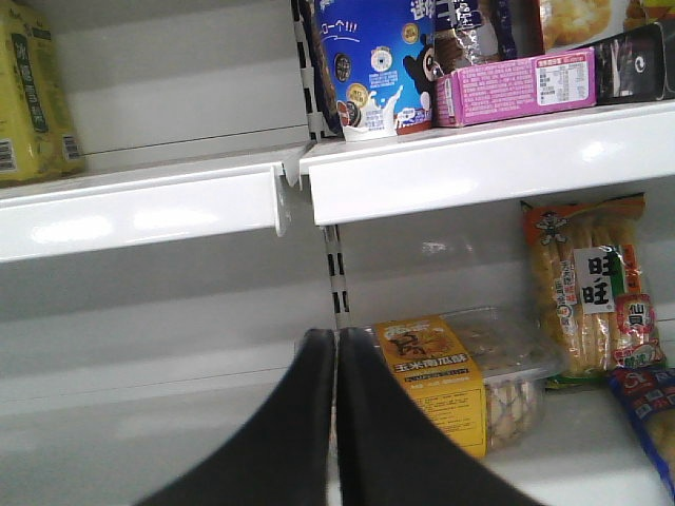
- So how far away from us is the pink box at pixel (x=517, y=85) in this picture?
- 0.324 m
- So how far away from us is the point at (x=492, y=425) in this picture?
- 0.466 m
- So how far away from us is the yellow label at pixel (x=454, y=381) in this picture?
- 0.447 m
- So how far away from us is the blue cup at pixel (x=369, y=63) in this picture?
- 0.361 m
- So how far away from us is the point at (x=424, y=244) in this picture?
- 0.631 m
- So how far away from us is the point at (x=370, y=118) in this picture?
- 0.374 m
